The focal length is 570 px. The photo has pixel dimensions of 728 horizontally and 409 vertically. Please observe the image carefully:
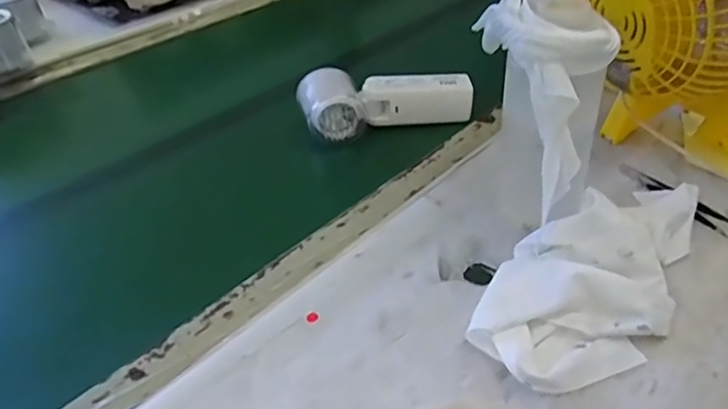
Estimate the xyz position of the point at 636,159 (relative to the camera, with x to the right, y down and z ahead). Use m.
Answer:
(0.261, -0.043, 0.506)

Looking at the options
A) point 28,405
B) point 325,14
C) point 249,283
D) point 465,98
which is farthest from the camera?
point 325,14

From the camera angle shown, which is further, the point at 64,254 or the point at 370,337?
the point at 64,254

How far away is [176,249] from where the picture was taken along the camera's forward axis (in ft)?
2.940

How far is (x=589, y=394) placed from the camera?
0.325 metres

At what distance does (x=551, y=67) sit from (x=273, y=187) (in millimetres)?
687

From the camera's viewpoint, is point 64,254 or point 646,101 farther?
point 64,254

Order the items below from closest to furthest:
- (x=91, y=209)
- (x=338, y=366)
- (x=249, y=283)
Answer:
(x=338, y=366) < (x=249, y=283) < (x=91, y=209)

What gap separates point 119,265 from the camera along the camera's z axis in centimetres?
84.1

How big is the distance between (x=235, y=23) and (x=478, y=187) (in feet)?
1.745

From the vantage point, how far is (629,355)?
0.342m

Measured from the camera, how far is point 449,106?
577mm

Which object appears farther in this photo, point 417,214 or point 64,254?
point 64,254

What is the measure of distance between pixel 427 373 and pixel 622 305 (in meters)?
0.136

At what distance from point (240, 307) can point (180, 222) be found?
51.0cm

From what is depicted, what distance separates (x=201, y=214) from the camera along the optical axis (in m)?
0.918

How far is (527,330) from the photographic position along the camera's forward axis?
35.5cm

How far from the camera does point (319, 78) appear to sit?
1.910 feet

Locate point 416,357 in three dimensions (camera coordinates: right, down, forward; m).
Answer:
(0.036, 0.099, 0.368)

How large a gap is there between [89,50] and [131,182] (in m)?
0.185

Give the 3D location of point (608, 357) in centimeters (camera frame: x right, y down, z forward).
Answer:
(15.6, 9.8, 34.1)

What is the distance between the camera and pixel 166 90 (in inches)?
33.23

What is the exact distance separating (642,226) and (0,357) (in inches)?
27.45
